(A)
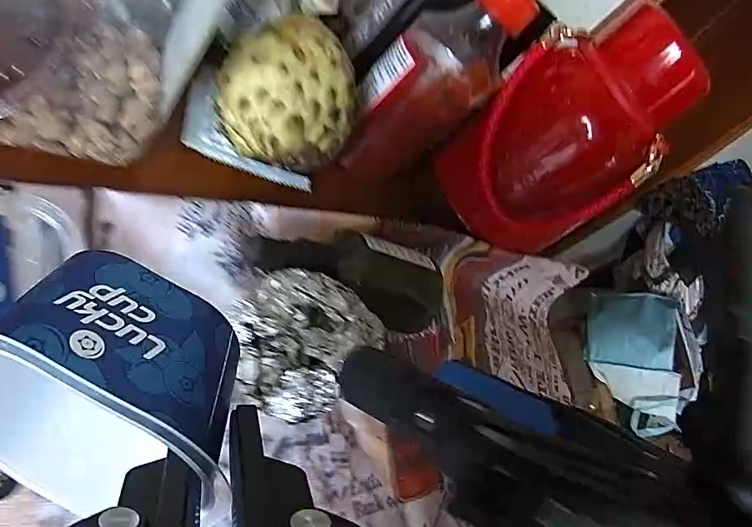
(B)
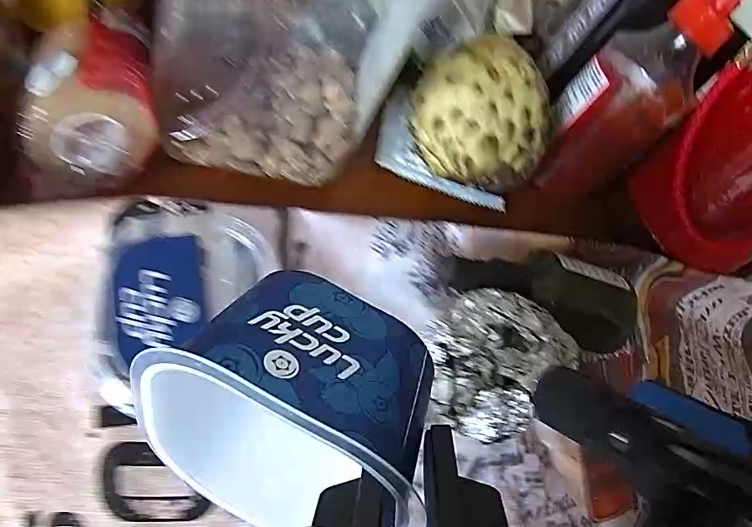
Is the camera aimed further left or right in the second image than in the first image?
left
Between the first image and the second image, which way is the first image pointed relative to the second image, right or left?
right
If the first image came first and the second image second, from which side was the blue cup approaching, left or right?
left
